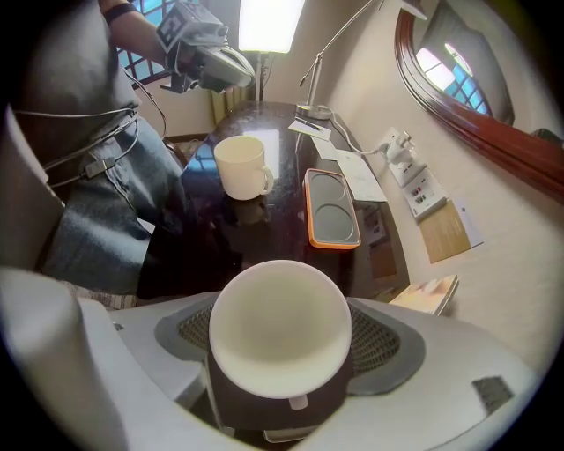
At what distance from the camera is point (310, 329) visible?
8.3cm

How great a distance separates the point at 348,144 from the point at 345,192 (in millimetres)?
296

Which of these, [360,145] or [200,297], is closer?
[200,297]

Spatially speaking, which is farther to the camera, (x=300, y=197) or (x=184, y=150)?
(x=184, y=150)

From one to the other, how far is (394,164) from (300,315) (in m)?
0.381

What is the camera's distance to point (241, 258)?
0.670 ft

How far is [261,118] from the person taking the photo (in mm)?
432

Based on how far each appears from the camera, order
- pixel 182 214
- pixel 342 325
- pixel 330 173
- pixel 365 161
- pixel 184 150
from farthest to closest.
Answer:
pixel 184 150 → pixel 365 161 → pixel 330 173 → pixel 182 214 → pixel 342 325

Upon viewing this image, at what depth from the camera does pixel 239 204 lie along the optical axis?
0.247 m

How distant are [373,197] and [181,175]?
0.488 m

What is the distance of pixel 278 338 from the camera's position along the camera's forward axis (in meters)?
0.083

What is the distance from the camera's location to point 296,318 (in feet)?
0.288

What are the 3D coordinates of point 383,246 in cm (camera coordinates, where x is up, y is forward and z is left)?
(-4.1, 25.3, -22.1)

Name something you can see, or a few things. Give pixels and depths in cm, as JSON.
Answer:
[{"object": "cup", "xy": [279, 329], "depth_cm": 8.6}]

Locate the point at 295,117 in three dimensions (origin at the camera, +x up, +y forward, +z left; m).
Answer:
(0.469, 0.469, -0.050)

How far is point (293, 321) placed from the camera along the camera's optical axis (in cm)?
8.8

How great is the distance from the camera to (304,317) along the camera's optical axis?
3.44 inches

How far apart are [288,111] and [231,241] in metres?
0.639
